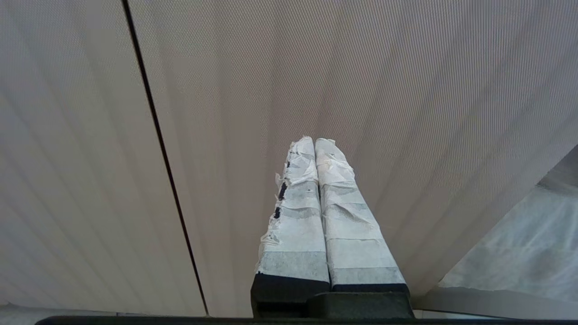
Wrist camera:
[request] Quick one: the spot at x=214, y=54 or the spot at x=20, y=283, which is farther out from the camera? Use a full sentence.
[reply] Of the spot at x=20, y=283 and the spot at x=214, y=54, the more remote from the camera is the spot at x=20, y=283.
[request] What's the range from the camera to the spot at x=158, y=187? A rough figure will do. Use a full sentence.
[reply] From the viewpoint of this photo, the spot at x=158, y=187 is 34 cm away.
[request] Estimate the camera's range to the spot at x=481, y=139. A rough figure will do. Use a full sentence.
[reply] The spot at x=481, y=139 is at a depth of 28 cm.
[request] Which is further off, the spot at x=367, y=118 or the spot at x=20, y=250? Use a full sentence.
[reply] Measured from the camera, the farther of the spot at x=367, y=118 and the spot at x=20, y=250 is the spot at x=20, y=250.
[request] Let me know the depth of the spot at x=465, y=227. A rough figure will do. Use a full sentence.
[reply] The camera depth at the spot at x=465, y=227 is 38 cm.
